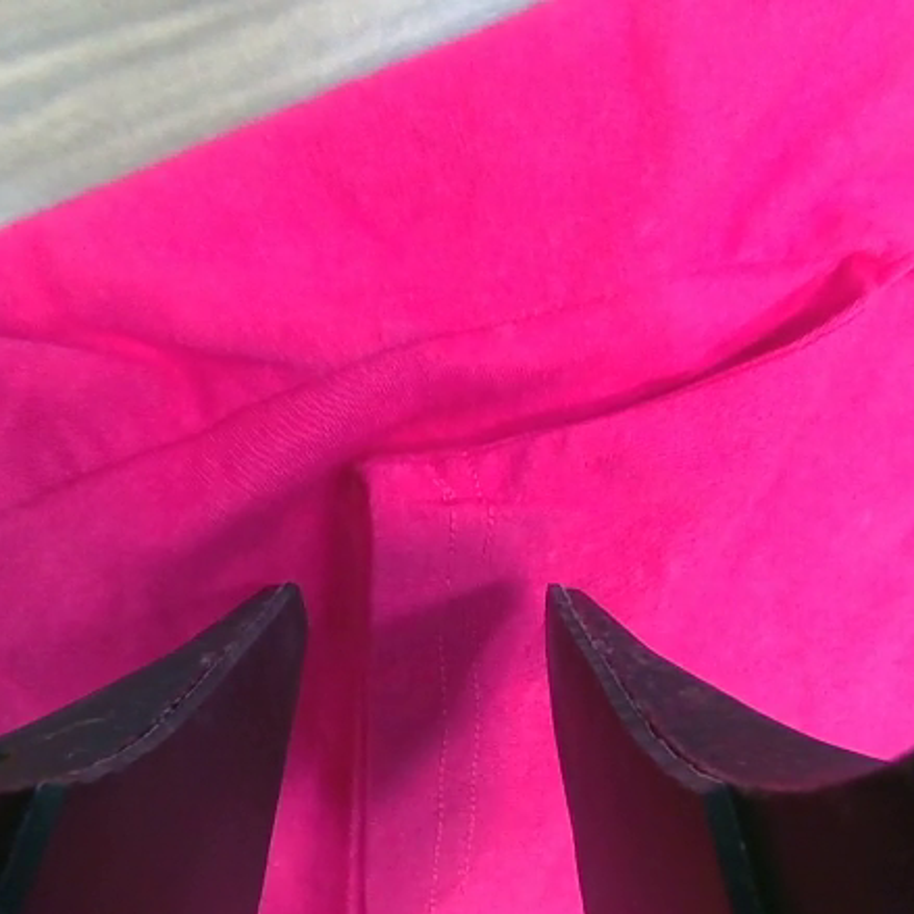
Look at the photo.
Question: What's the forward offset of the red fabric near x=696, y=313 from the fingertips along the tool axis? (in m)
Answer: 0.051

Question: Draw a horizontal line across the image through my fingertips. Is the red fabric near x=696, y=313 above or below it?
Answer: above

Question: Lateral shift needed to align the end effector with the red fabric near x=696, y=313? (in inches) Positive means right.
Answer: 2.1

